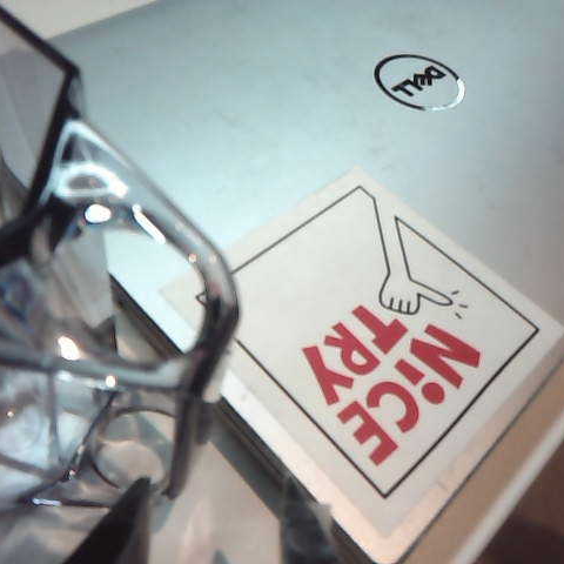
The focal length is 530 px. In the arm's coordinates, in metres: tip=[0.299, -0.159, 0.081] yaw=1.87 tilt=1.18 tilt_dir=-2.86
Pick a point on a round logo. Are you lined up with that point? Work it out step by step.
Round logo: pixel (420, 82)
Where the gripper would land if lowered straight down: below the picture
Error right in the picture ≈ 0.074 m
Error up in the picture ≈ 0.189 m
Picture right, in the arm's axes = (cos(yaw), sin(yaw)) = (cos(1.87), sin(1.87)) = (-0.295, 0.956)
Picture up, in the arm's axes = (-sin(yaw), cos(yaw)) = (-0.956, -0.295)
Move = error right × picture right + error up × picture up = 0.074 × (-0.295, 0.956) + 0.189 × (-0.956, -0.295) = (-0.203, 0.015) m
New position = tip + move = (0.299, -0.159) + (-0.203, 0.015) = (0.096, -0.144) m
Distance to move = √((-0.203)² + 0.015²) = 0.204 m
Lined up (within 0.02 m)? 0.204 ≥ 0.02, so no
